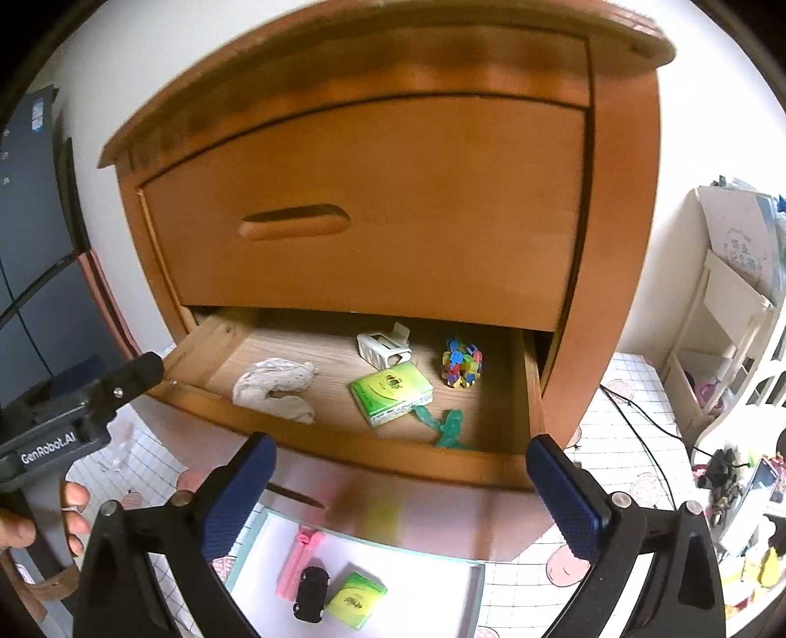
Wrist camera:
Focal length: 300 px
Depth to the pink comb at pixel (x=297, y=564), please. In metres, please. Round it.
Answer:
approx. 0.28 metres
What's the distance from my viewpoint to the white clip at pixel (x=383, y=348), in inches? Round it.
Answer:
approx. 12 inches
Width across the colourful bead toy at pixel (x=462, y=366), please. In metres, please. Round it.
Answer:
approx. 0.04 metres
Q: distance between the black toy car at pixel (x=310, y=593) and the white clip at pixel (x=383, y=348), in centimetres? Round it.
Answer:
approx. 30 centimetres
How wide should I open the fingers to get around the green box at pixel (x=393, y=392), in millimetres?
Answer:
approx. 46 millimetres
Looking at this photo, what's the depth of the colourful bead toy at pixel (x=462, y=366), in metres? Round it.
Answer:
approx. 0.27 metres
